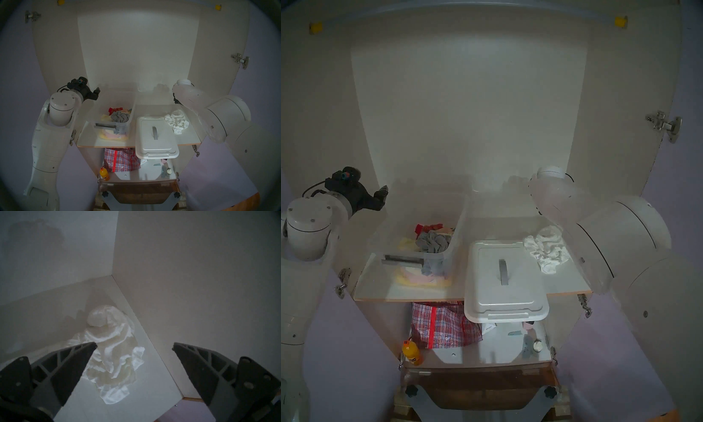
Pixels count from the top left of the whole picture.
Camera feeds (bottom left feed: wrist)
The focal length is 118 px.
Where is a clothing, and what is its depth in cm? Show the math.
Position in the image: (112, 351)
Opposite edges: (84, 374), (133, 333)
Size in pixels = sqrt((133 - 84)**2 + (374 - 333)**2) = 64 px
Actual size ~ 17.4 cm
Distance from the camera = focal length * actual size / size in pixels = 118 * 17.4 / 64 = 32.1 cm
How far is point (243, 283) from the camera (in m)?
0.127
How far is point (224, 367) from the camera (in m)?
0.061
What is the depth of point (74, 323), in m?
0.362
